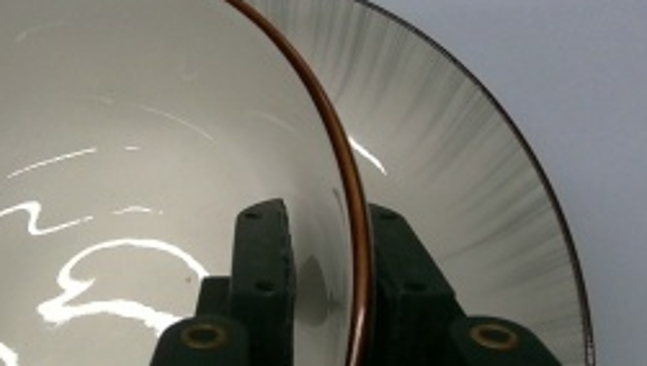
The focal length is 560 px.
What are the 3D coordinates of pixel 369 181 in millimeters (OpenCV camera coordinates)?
(11, 0, 143)

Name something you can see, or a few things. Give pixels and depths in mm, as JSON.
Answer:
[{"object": "bowl", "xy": [21, 225], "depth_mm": 109}, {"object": "plate", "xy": [473, 176], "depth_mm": 127}]

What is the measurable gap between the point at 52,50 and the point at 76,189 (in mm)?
31

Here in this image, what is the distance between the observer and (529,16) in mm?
162

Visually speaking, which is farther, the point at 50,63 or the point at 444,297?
the point at 50,63

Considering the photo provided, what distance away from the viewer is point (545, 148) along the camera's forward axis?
145 millimetres

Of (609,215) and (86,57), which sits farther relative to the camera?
(609,215)

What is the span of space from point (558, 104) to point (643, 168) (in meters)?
0.025

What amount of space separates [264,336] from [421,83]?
82 millimetres

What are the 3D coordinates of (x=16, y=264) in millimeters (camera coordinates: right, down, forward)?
(-63, 17, 109)

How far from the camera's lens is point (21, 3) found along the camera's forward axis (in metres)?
0.084

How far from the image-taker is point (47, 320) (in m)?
0.109

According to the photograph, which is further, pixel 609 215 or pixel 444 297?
pixel 609 215

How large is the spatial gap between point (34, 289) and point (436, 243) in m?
0.088

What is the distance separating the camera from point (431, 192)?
0.133 metres

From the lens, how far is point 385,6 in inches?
6.71

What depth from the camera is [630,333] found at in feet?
0.406

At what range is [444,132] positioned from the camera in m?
0.131
